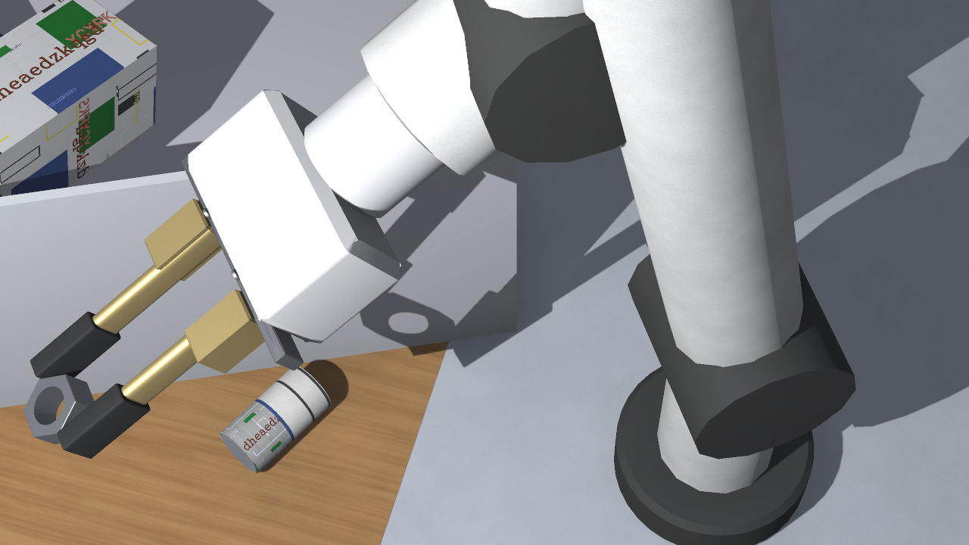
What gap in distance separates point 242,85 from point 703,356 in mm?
460

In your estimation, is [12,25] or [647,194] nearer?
[647,194]

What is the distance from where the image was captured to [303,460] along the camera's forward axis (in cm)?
107.0

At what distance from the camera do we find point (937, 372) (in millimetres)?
1093

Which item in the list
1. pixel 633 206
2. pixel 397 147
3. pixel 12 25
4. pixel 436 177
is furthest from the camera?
pixel 12 25

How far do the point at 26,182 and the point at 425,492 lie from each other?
29.5 centimetres

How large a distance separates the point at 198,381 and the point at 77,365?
1.102 feet

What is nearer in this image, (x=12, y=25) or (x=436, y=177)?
(x=436, y=177)

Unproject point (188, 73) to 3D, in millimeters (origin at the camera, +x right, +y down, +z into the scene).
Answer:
(-201, -135, 1211)

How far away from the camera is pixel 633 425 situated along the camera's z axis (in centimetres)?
104.1

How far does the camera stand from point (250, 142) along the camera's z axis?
0.720 meters

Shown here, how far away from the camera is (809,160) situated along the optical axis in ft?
3.844

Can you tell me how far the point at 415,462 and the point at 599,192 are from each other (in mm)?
223

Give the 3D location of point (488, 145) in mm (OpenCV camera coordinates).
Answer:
(2, -49, 688)

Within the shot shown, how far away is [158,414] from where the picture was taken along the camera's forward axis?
1.087 meters

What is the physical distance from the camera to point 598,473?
1064mm

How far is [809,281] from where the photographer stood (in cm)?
112.6
